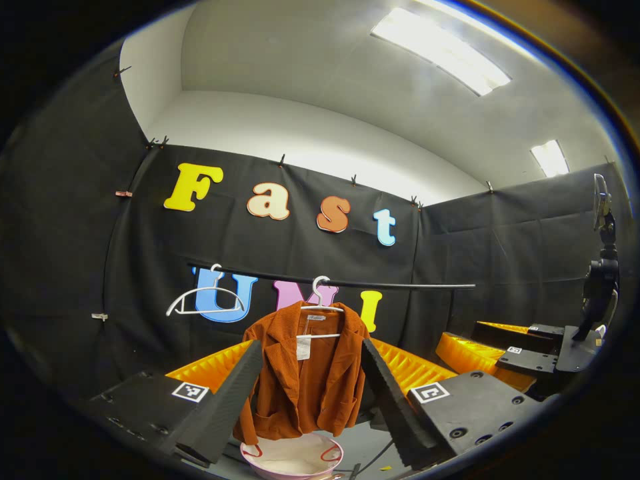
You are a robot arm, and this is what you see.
Prompt: Identify whichever of the surface at x=488, y=198 and the rust-orange corduroy jacket at pixel x=305, y=380 lies farther from the camera.
Response: the surface at x=488, y=198

Prompt: Which is farther from the spot the photo was taken from, the surface at x=157, y=129 or the surface at x=151, y=197?
Response: the surface at x=157, y=129

Prompt: Give the 3D distance separating the rust-orange corduroy jacket at pixel x=305, y=380 and the surface at x=323, y=122. (in millimeters)
Response: roughly 2488 mm

